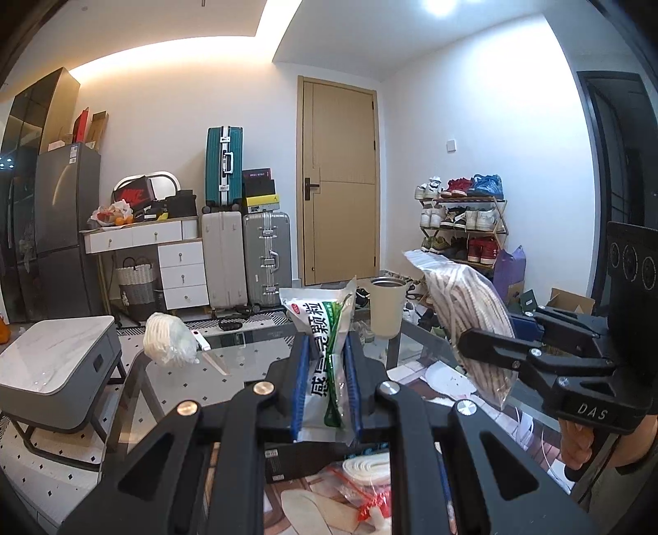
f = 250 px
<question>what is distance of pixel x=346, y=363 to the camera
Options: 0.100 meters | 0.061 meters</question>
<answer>0.100 meters</answer>
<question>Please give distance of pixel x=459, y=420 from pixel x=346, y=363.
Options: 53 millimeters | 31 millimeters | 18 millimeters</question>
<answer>53 millimeters</answer>
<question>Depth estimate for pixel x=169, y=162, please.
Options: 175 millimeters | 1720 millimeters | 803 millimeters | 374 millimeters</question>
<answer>1720 millimeters</answer>
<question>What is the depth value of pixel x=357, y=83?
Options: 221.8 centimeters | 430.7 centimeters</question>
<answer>221.8 centimeters</answer>
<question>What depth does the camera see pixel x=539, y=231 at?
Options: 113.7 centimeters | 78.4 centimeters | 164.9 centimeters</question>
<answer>113.7 centimeters</answer>
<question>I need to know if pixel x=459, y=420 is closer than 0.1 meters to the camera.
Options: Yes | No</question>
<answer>Yes</answer>
